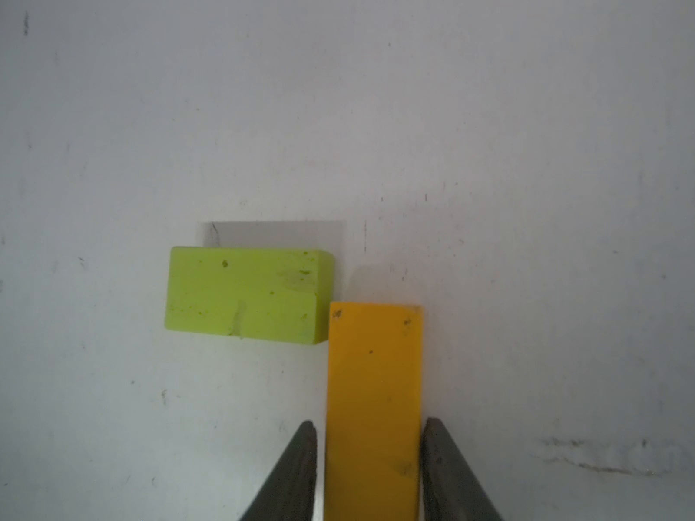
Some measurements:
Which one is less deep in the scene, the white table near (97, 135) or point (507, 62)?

point (507, 62)

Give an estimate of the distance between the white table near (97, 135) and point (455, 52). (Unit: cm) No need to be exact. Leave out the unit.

16

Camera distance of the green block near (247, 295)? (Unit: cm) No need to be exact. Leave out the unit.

10

